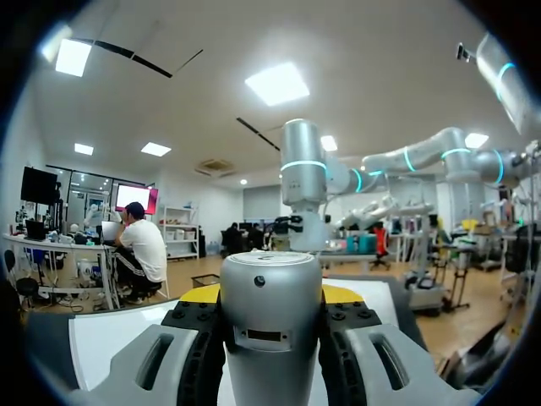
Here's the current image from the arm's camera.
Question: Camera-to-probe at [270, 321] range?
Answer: 0.07 meters.

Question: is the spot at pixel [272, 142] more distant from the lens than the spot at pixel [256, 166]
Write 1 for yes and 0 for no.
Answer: 0

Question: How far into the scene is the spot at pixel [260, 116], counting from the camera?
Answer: 2.46 meters.

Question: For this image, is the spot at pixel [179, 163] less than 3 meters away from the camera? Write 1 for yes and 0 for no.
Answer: 0

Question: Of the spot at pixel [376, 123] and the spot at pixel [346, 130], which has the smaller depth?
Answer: The spot at pixel [376, 123].

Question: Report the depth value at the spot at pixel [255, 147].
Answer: 3.57 meters.

